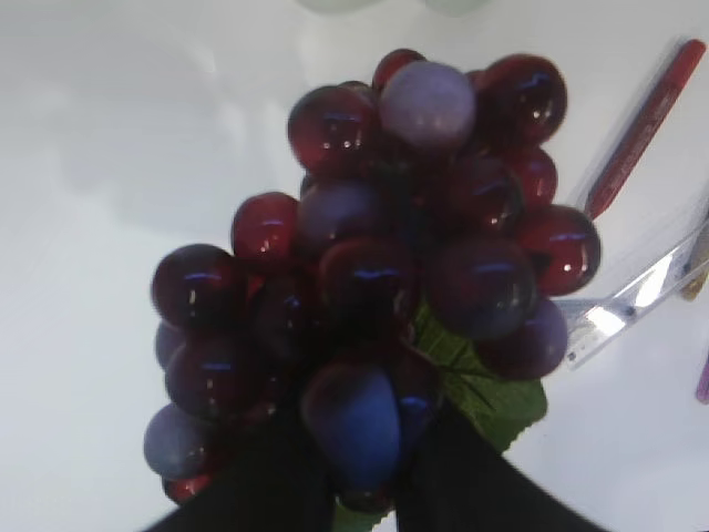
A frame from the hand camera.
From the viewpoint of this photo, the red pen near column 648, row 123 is 34 centimetres away.
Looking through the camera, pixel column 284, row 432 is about 8 centimetres away.
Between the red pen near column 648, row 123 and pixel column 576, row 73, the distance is 6 centimetres.
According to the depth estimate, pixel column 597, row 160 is 35 centimetres from the camera.
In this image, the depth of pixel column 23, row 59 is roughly 26 centimetres.
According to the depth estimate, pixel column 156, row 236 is 29 centimetres from the camera.
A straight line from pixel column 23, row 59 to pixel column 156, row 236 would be 10 centimetres long.
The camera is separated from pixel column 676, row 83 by 34 centimetres.
